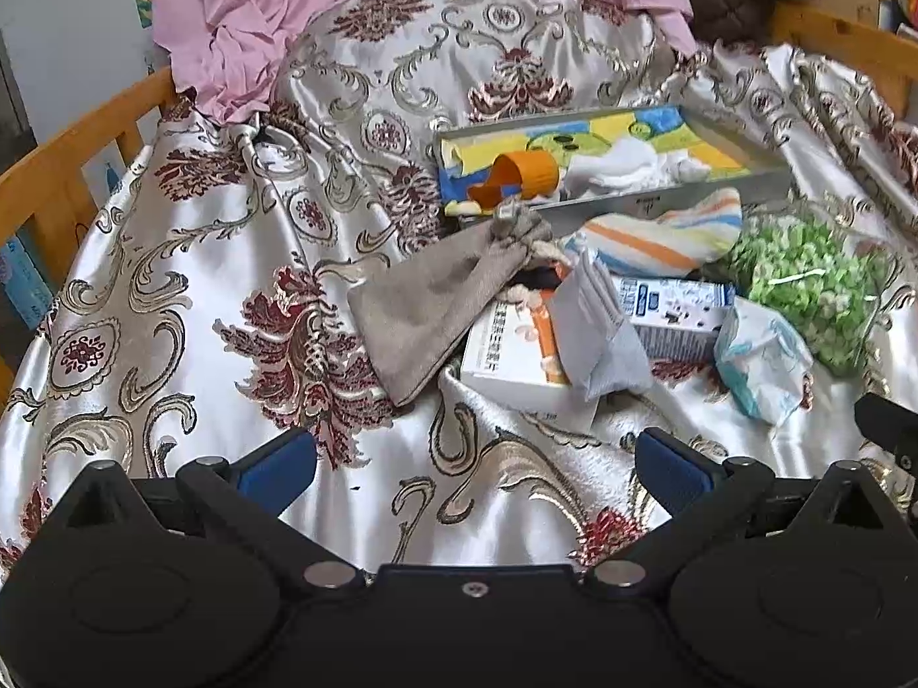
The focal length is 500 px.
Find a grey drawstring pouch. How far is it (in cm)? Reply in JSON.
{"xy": [433, 293], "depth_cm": 30.5}
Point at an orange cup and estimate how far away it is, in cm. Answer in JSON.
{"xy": [527, 175], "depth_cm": 39.3}
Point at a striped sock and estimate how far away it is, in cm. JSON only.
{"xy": [661, 235], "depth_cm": 34.8}
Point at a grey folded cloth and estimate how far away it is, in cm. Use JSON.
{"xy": [592, 320], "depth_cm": 26.4}
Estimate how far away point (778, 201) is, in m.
0.439
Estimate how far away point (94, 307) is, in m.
0.304
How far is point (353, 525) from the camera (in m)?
0.222
